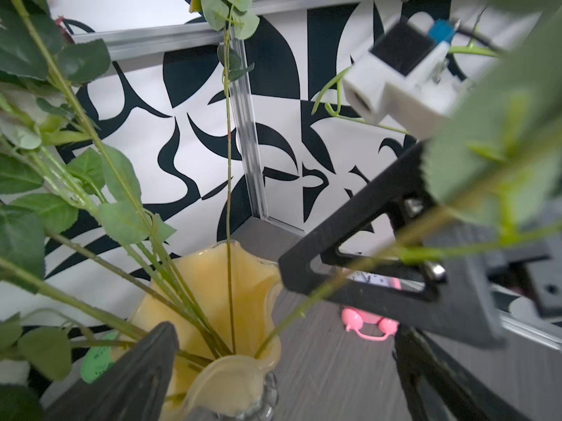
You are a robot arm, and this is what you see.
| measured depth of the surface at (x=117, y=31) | 13 in |
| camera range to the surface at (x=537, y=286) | 3 in |
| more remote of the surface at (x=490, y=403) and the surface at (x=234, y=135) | The surface at (x=234, y=135) |
